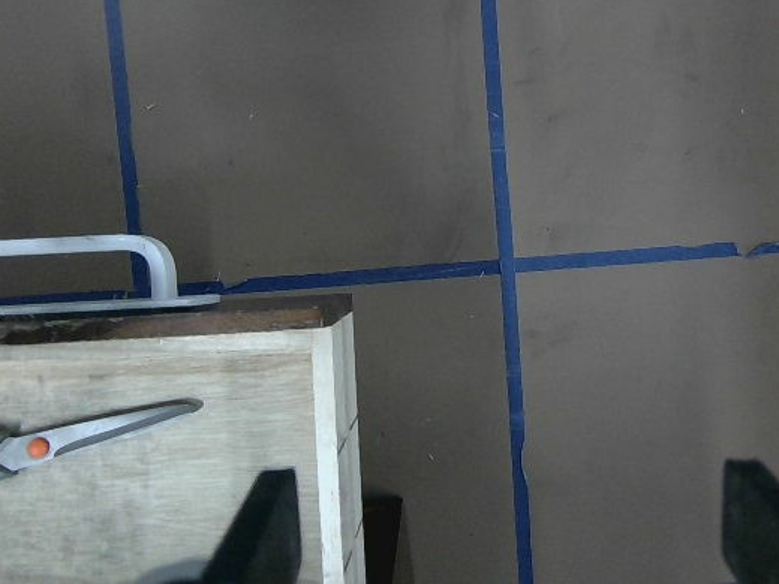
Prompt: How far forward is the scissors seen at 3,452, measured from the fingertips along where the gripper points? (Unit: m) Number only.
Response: 0.176

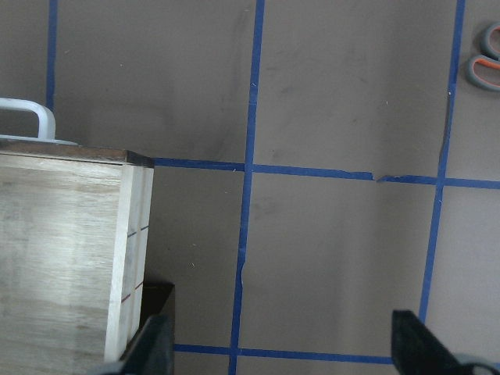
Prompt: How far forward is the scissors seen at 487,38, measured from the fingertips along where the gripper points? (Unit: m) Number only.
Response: 0.285

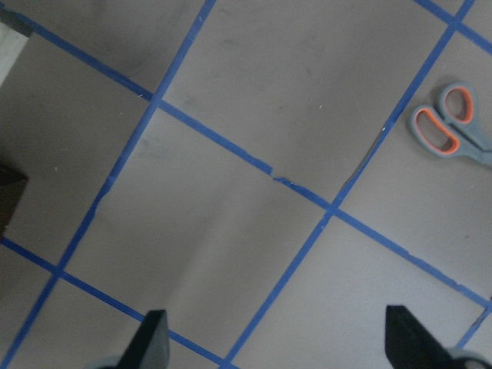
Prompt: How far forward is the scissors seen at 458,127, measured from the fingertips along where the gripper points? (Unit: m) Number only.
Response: 0.248

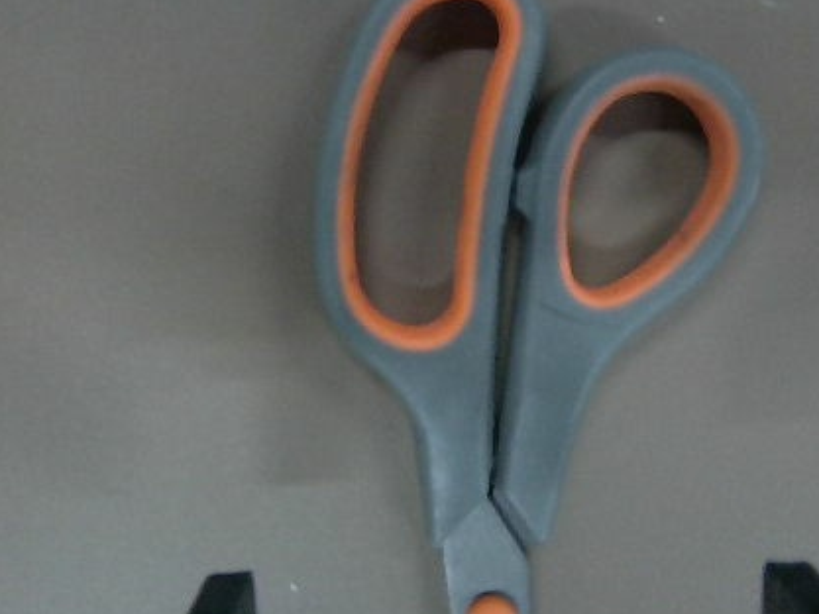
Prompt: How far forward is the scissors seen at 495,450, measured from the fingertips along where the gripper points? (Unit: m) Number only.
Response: 0.011

